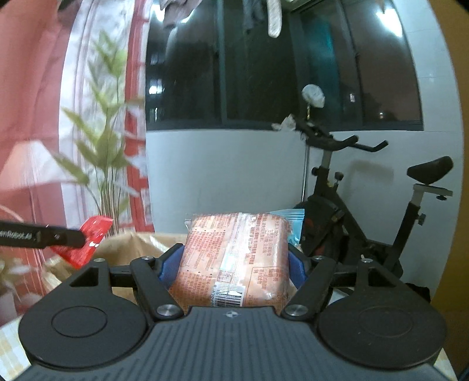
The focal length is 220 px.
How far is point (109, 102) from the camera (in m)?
0.625
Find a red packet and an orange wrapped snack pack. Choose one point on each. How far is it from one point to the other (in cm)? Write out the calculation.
Red packet: pixel (88, 242), depth ≈ 19.0 cm
Orange wrapped snack pack: pixel (234, 258), depth ≈ 11.1 cm
Difference across the image ≈ 15.3 cm
Depth difference = 19.0 - 11.1 = 7.9 cm
Straight-line distance = sqrt(difference across the image^2 + depth difference^2) = sqrt(15.3^2 + 7.9^2) = 17.2 cm
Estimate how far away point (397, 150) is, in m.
0.949
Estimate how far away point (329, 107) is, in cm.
149.0
